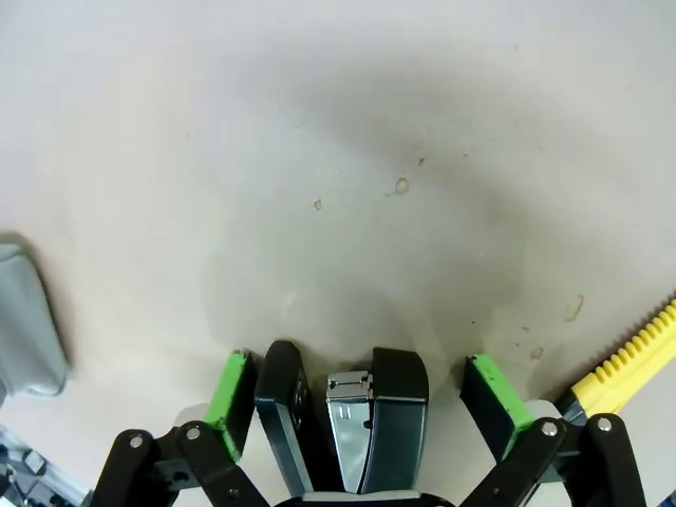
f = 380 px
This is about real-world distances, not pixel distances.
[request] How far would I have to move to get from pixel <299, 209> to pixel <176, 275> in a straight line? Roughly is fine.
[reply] approximately 5 cm
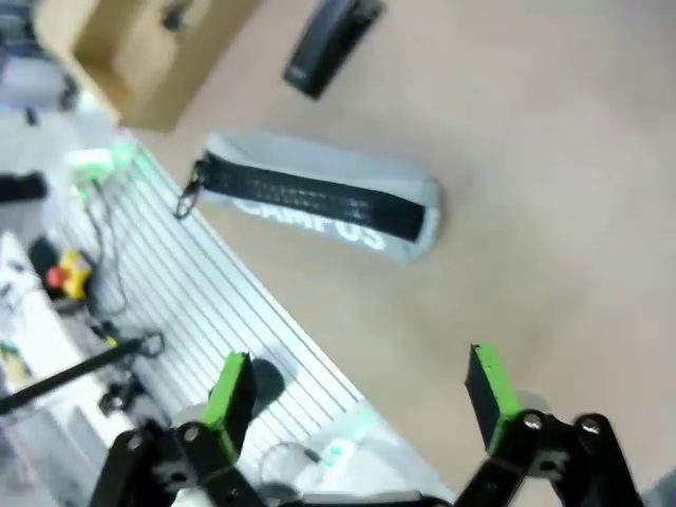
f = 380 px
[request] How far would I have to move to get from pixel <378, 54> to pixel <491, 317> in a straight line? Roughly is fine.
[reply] approximately 26 cm
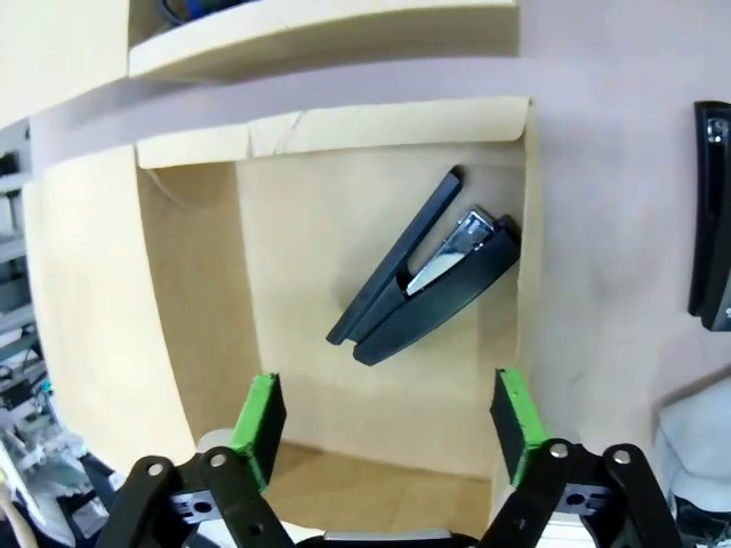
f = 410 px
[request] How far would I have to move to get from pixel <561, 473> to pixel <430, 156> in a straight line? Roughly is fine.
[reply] approximately 17 cm
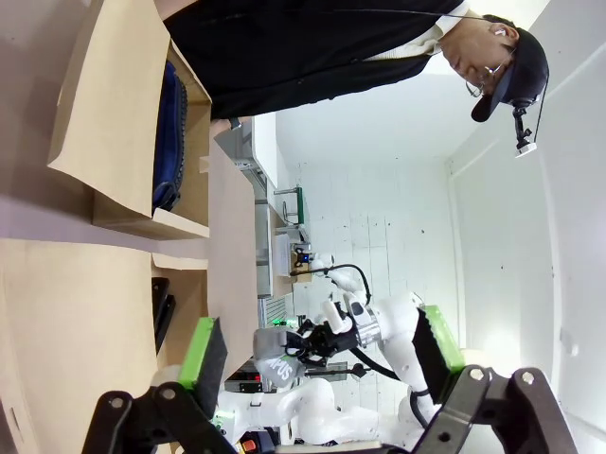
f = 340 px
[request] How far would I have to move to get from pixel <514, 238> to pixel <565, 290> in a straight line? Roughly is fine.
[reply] approximately 73 cm
